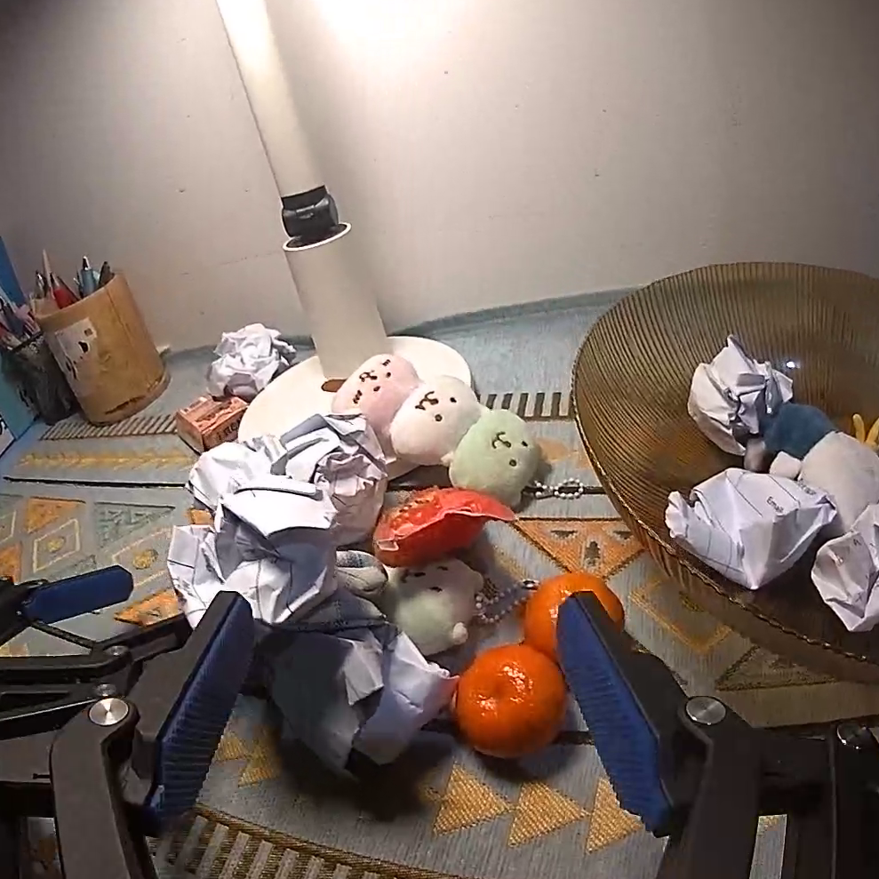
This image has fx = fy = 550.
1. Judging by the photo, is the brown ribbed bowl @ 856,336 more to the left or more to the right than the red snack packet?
Right.
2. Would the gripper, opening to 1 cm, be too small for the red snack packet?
Yep.
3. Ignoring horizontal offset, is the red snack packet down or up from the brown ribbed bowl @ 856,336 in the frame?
Down.
